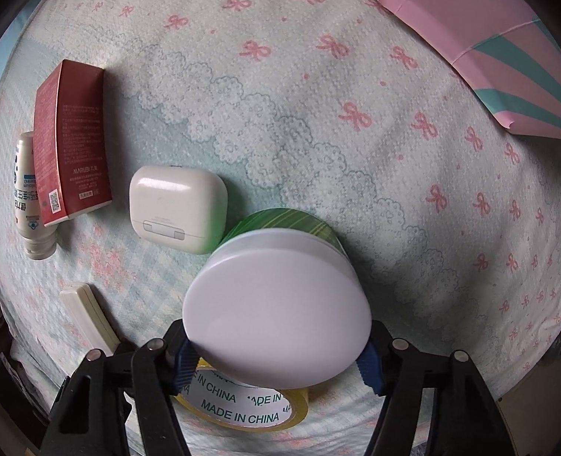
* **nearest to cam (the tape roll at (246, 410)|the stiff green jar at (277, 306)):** The stiff green jar
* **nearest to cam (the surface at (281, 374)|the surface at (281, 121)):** The surface at (281, 374)
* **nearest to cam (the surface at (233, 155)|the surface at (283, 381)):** The surface at (283, 381)
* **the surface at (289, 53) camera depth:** 0.088 m
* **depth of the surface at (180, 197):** 0.098 m
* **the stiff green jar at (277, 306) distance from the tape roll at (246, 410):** 0.139 m
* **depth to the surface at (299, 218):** 0.097 m
